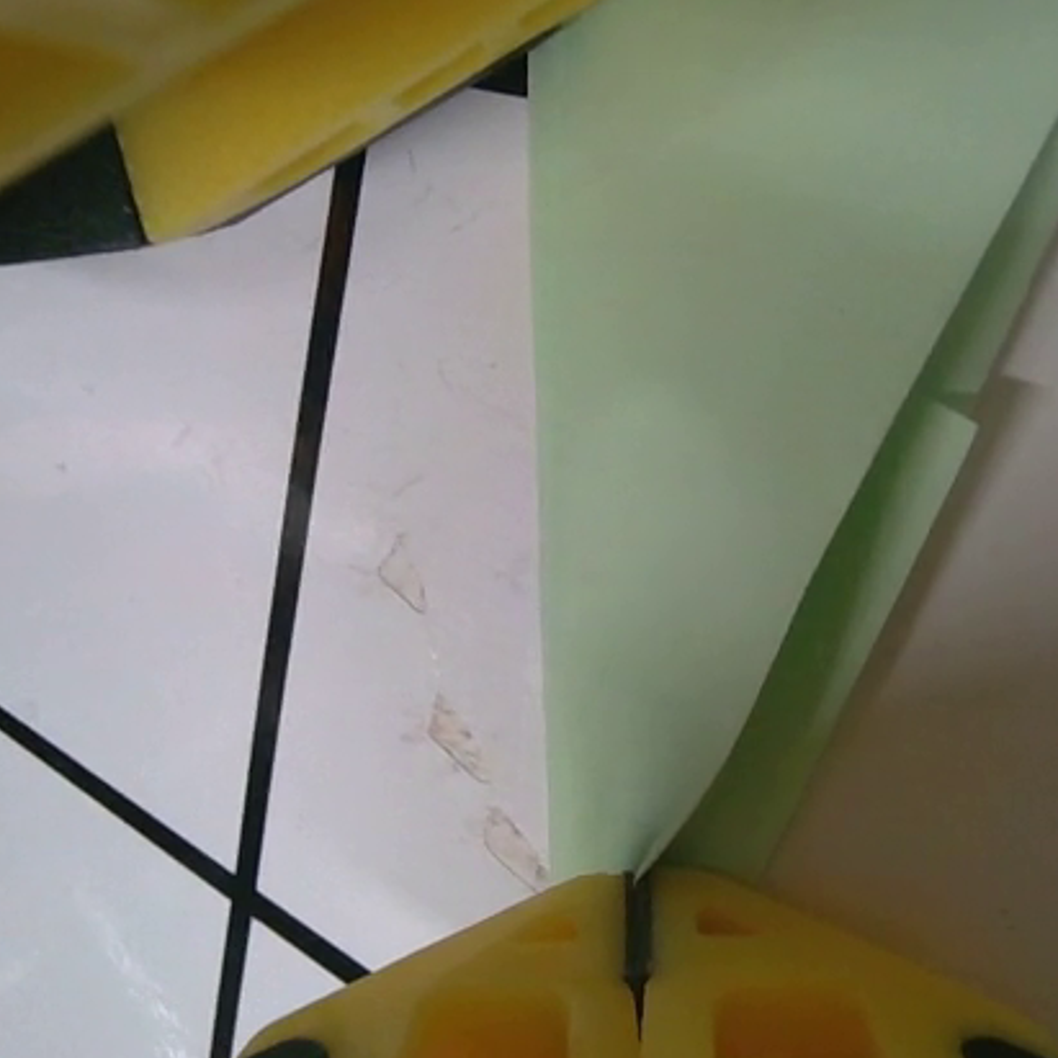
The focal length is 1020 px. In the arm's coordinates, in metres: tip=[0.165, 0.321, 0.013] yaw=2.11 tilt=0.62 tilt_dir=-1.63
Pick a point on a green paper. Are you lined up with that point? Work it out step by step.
Green paper: pixel (734, 830)
Spot straight below the gripper: (663, 911)
Error right in the picture ≈ 0.008 m
Error up in the picture ≈ 0.010 m
Picture right, in the arm's axes = (cos(yaw), sin(yaw)) = (cos(2.11), sin(2.11)) = (-0.513, 0.858)
Picture up, in the arm's axes = (-sin(yaw), cos(yaw)) = (-0.858, -0.513)
Move = error right * picture right + error up * picture up = 0.008 * (-0.513, 0.858) + 0.010 * (-0.858, -0.513) = (-0.013, 0.002) m
Goal = tip + move = (0.165, 0.321) + (-0.013, 0.002) = (0.152, 0.323) m
Distance to move = sqrt((-0.013)^2 + 0.002^2) = 0.013 m
Lined up (within 0.02 m)? 0.013 < 0.02, so yes
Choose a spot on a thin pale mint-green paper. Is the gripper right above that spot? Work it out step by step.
Thin pale mint-green paper: pixel (791, 132)
Spot straight below the gripper: (663, 911)
Error right in the picture ≈ 0.015 m
Error up in the picture ≈ 0.068 m
Picture right, in the arm's axes = (cos(yaw), sin(yaw)) = (cos(2.11), sin(2.11)) = (-0.513, 0.858)
Picture up, in the arm's axes = (-sin(yaw), cos(yaw)) = (-0.858, -0.513)
Move = error right * picture right + error up * picture up = 0.015 * (-0.513, 0.858) + 0.068 * (-0.858, -0.513) = (-0.066, -0.022) m
Goal = tip + move = (0.165, 0.321) + (-0.066, -0.022) = (0.099, 0.299) m
Distance to move = sqrt((-0.066)^2 + (-0.022)^2) = 0.070 m
Lined up (within 0.02 m)? 0.070 >= 0.02, so no
